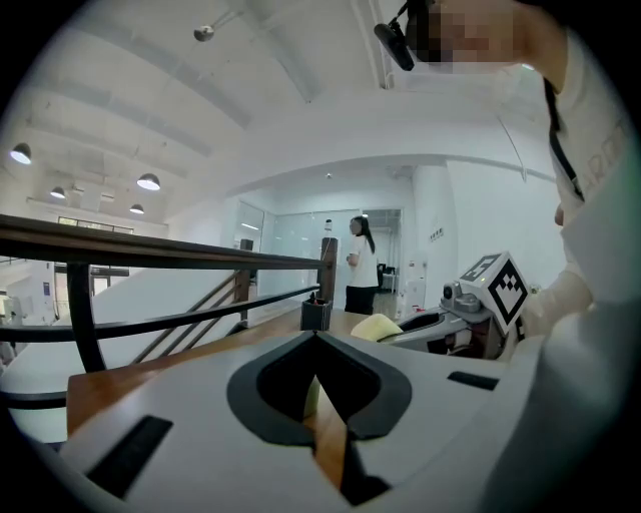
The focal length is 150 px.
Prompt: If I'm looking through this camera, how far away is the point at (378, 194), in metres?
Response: 3.561

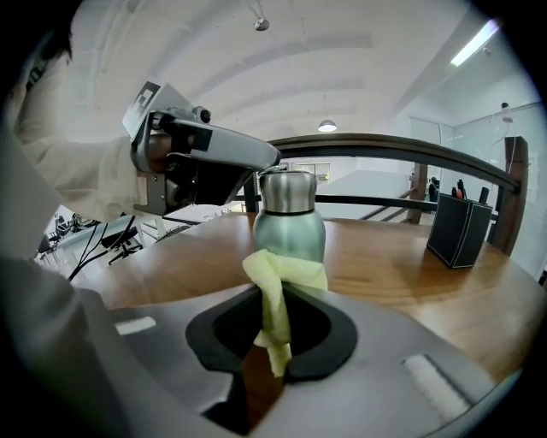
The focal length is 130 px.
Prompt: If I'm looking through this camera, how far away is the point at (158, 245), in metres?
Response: 0.307

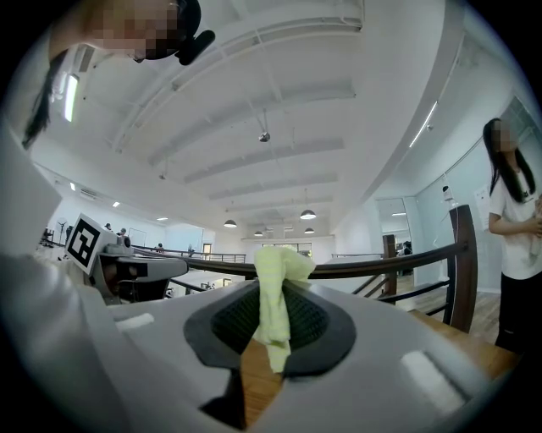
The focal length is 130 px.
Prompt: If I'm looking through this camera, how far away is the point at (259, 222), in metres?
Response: 7.733

